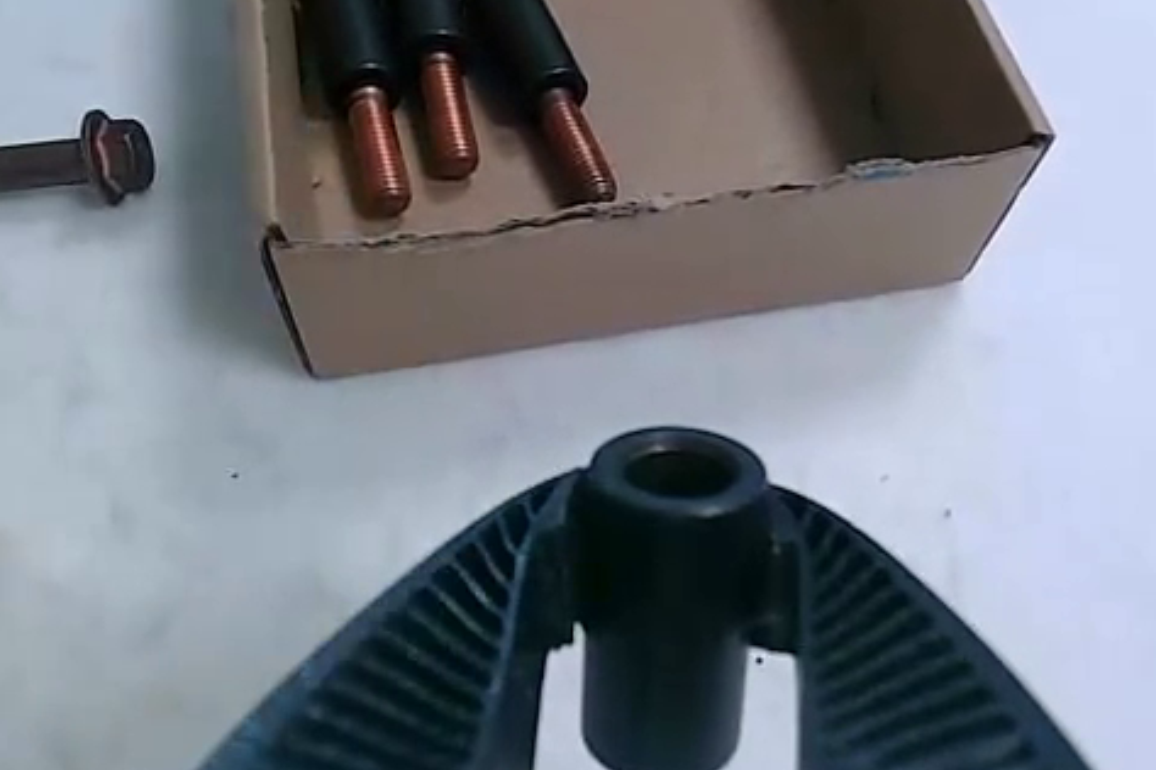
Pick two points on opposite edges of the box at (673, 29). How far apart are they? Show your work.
True size ≈ 15.0 cm
Edge pixels: (243, 64), (984, 5)
Apparent size = √((984 - 243)² + (64 - 5)²) = 743 px
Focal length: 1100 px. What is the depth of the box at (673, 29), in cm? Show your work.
Depth = focal length × true size / apparent size = 1100 × 15.0 / 743 = 22.2 cm
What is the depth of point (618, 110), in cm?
27.2
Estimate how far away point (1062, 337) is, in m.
0.256
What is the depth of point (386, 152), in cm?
24.3
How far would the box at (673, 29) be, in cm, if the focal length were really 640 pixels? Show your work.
Depth = focal length × true size / apparent size = 640 × 15.0 / 743 = 12.9 cm
